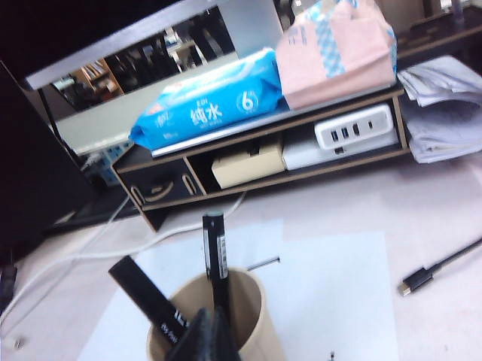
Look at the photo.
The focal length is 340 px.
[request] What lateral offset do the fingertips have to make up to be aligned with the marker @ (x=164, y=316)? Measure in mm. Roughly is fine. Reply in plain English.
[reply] Probably 40 mm left.
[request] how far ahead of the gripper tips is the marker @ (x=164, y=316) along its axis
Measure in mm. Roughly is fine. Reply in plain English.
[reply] Approx. 68 mm.
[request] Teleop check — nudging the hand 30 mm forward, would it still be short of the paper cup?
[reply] yes
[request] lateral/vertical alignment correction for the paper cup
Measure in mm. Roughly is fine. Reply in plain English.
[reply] 17 mm right and 88 mm down, roughly.
